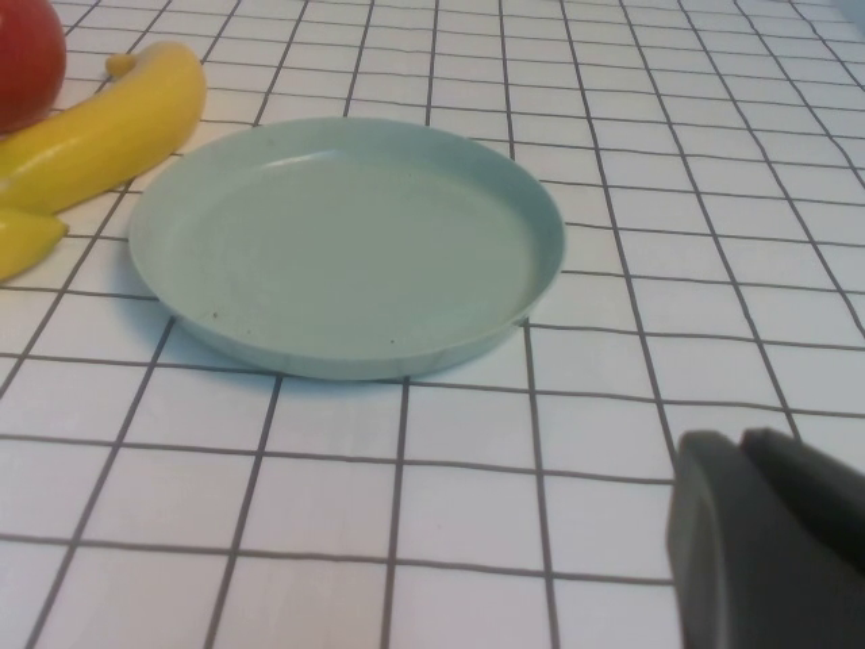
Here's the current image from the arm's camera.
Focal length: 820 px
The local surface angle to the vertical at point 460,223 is 89 deg.
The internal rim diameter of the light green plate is 18.0 centimetres.
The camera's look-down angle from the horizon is 41 deg.
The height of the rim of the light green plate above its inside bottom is 1.5 centimetres.
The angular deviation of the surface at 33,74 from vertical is 2 deg.
